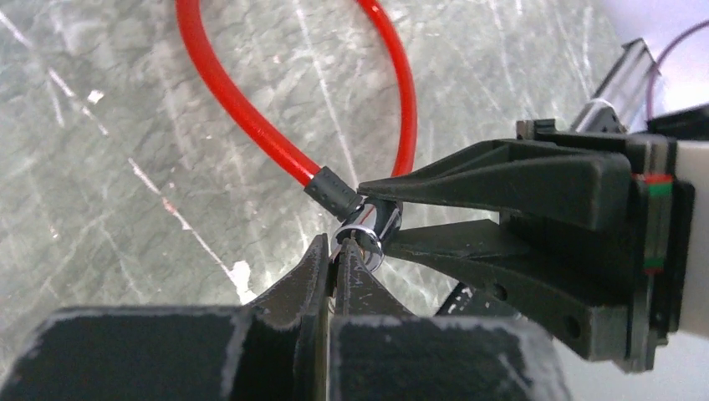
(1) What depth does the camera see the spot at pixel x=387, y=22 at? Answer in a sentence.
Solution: The spot at pixel x=387, y=22 has a depth from the camera of 29.0 cm.
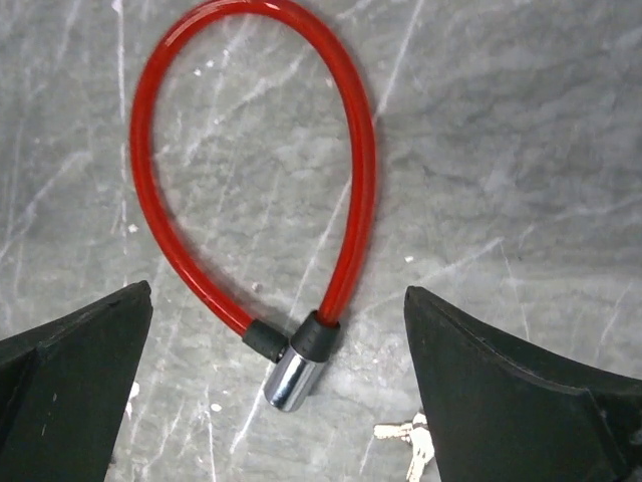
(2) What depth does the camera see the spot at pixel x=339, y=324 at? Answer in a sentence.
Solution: The spot at pixel x=339, y=324 has a depth from the camera of 24.8 cm.
